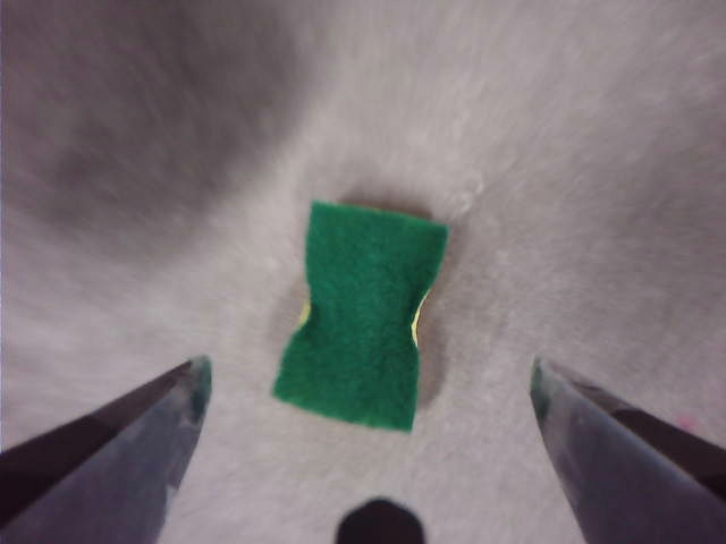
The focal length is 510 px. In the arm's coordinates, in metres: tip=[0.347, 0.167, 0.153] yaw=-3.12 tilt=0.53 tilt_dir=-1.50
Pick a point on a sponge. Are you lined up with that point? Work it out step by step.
Sponge: at (348, 368)
Going straight down, the gripper lands at: (376, 362)
Error right in the image ≈ -0.012 m
Error up in the image ≈ -0.003 m
Image right, in the arm's axes = (cos(yaw), sin(yaw)) = (cos(-3.12), sin(-3.12)) = (-1.000, -0.022)
Image up, in the arm's axes = (-sin(yaw), cos(yaw)) = (0.022, -1.000)
Move = error right × image right + error up × image up = -0.012 × (-1.000, -0.022) + (-0.003) × (0.022, -1.000) = (0.012, 0.003) m
New position = tip + move = (0.347, 0.167) + (0.012, 0.003) = (0.359, 0.170) m
Length of the move = √(0.012² + 0.003²) = 0.012 m
Lined up (within 0.02 m)? 0.012 < 0.02, so yes
